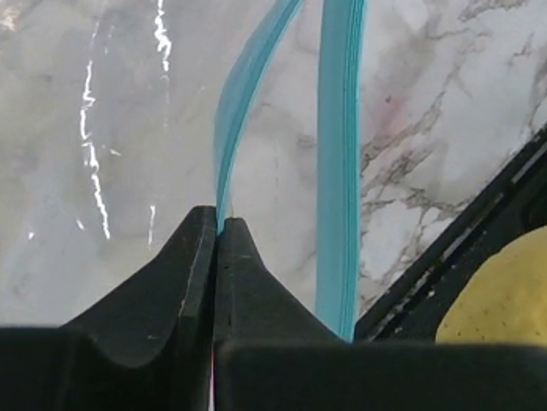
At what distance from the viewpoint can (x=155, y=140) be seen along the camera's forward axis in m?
0.331

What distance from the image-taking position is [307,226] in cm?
38.9

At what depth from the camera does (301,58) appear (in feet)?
1.199

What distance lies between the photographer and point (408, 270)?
0.437 metres

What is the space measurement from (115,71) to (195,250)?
0.224m

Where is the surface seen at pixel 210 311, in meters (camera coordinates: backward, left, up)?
(-0.100, 0.010, -0.017)

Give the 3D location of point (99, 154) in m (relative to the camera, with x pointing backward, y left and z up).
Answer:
(-0.318, 0.092, 0.027)

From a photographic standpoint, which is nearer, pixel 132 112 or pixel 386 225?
pixel 132 112

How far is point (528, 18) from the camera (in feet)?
1.481

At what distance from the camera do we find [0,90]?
28.9 cm

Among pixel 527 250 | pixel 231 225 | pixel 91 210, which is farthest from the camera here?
pixel 91 210

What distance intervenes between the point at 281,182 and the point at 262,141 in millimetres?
29

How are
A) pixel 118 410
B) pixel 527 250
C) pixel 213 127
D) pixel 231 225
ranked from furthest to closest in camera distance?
pixel 213 127 → pixel 527 250 → pixel 231 225 → pixel 118 410

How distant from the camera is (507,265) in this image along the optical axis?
153 mm

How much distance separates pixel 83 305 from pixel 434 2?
11.54 inches

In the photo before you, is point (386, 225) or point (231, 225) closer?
point (231, 225)

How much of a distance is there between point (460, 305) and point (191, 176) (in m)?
0.212

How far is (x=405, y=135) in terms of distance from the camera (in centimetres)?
41.4

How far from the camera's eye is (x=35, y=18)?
290 millimetres

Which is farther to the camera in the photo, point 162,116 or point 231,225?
point 162,116

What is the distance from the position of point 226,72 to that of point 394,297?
19.8 cm

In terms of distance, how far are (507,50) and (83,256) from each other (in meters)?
0.328

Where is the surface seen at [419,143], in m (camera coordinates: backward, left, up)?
(-0.421, -0.099, 0.043)
